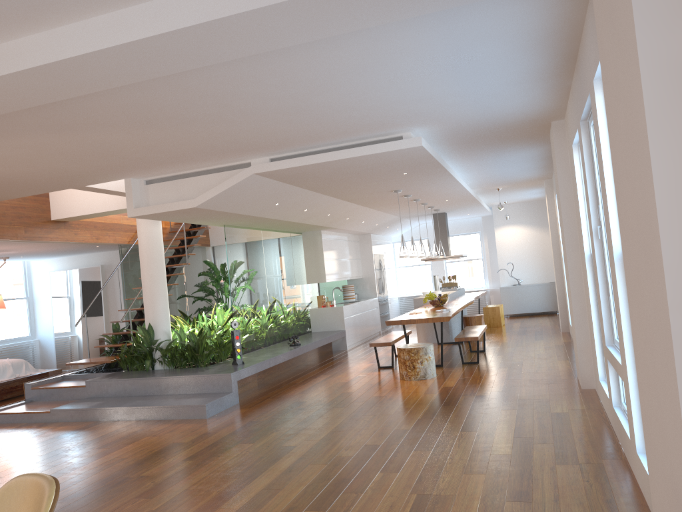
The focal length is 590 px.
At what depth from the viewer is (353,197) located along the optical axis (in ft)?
29.3

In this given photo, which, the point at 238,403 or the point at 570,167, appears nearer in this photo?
the point at 570,167

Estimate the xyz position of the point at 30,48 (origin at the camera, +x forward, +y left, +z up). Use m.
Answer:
(3.14, 1.65, 1.10)

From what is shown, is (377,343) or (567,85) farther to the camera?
(377,343)

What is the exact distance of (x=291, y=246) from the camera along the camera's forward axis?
10.7m

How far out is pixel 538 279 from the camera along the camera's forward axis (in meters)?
14.2

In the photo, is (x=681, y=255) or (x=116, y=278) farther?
(x=116, y=278)

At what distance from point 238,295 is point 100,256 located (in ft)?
16.1

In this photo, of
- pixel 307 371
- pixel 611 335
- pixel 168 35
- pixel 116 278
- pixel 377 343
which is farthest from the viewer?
pixel 116 278

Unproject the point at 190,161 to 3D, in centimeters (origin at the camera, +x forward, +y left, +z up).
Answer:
(613, 156, 98)

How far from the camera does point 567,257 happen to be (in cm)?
594

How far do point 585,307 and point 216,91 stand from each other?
4.12 metres

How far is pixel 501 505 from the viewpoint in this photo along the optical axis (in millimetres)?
3297

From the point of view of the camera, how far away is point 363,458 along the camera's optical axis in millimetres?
4384

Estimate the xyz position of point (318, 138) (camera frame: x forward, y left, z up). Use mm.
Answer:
(5700, 222, 1134)

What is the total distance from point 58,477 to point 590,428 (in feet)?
13.8

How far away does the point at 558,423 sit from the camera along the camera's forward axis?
4.79 meters

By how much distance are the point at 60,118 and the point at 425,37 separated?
2683mm

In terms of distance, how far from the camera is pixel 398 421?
212 inches

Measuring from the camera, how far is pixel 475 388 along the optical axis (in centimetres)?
645

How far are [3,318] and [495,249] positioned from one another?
1125 cm

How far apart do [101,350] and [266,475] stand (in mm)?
8854

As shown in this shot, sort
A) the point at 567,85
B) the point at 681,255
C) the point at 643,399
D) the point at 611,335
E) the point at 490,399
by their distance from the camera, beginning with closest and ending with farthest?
the point at 681,255 → the point at 643,399 → the point at 611,335 → the point at 567,85 → the point at 490,399
